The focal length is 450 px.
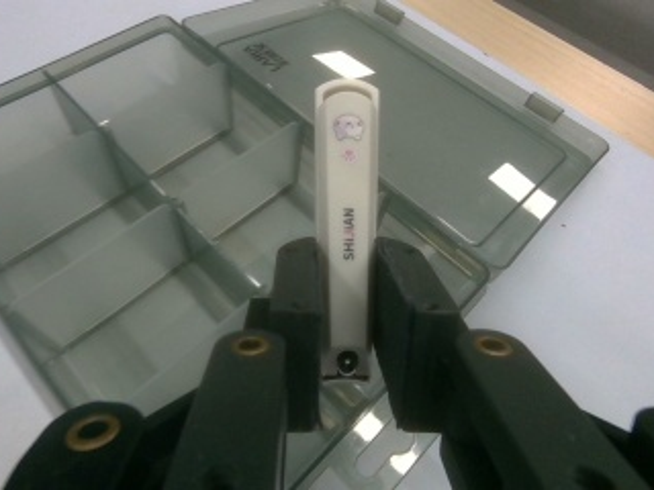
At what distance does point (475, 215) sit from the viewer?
0.716ft

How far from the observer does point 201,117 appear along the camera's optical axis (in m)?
0.209

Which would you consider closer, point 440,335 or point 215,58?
point 440,335

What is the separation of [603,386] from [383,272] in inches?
6.01

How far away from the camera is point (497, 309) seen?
19.9 cm

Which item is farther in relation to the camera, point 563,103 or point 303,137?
point 563,103

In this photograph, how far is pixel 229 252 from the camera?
19.4 centimetres

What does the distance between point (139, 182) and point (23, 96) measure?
0.210ft

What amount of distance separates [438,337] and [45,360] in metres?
0.151

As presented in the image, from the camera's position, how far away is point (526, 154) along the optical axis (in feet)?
0.797

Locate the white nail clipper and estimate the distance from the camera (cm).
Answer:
(346, 219), 8.8 cm

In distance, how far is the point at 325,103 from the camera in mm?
86

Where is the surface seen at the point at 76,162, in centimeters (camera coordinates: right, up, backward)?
(-10.0, 3.3, -17.2)

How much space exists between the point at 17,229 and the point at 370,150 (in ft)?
0.519

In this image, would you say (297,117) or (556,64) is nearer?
(297,117)

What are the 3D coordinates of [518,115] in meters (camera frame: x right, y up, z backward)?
(0.108, 0.073, -0.256)

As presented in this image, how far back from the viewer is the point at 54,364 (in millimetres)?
162

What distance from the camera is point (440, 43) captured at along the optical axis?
275 mm
